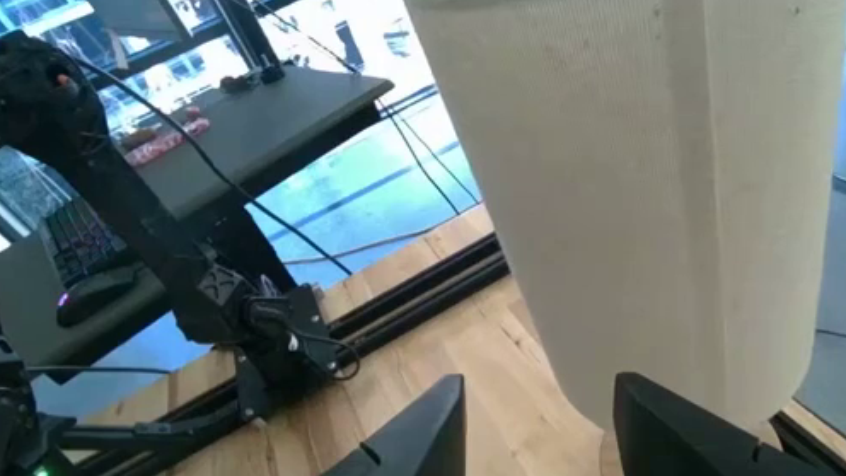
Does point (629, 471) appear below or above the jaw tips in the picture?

Below

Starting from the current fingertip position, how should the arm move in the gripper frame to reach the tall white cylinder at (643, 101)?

Right by 3.3 centimeters, up by 5.3 centimeters, forward by 7.7 centimeters

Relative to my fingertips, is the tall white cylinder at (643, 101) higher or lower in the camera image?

Higher

